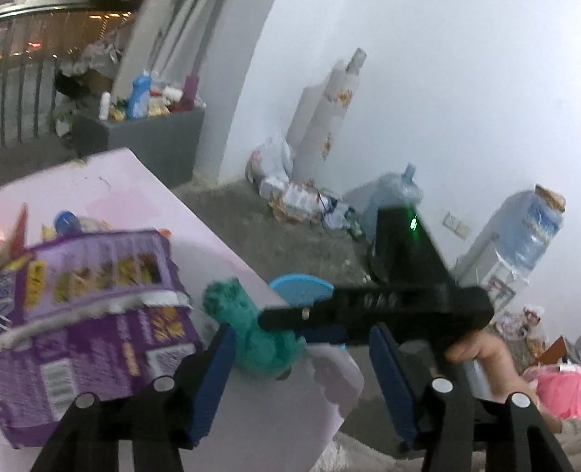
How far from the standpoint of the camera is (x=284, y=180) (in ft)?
5.135

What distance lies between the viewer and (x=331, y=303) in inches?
5.81

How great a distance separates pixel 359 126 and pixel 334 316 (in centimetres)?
156.5

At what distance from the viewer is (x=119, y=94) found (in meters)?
1.030

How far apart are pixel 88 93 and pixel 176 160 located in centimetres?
78.8

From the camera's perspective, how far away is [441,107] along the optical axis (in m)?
1.259

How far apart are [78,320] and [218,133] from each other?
1.385m

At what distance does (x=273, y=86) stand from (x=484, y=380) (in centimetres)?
155.3

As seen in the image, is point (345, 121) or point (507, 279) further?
point (345, 121)

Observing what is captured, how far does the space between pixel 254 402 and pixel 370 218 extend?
54.58 inches

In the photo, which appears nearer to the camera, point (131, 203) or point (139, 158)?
point (131, 203)

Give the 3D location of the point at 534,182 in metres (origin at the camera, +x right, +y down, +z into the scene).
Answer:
(1.350, -0.343, 1.123)

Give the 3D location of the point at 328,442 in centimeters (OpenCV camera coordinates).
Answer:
(3.1, 17.6, 19.4)

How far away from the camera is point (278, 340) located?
0.621 feet

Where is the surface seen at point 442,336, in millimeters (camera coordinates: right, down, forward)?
(89, 57, 141)

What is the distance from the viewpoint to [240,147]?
4.836 ft

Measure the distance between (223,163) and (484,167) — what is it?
1.414 meters

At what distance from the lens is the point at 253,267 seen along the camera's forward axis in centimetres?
105.9

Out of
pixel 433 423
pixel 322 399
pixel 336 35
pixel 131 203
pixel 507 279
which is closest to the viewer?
pixel 433 423

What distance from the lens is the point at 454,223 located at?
1441 mm

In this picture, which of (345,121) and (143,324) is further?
(345,121)

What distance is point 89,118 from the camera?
828 mm

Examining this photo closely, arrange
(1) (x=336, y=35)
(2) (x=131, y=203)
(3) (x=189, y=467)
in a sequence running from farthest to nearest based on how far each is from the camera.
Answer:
(1) (x=336, y=35) → (2) (x=131, y=203) → (3) (x=189, y=467)
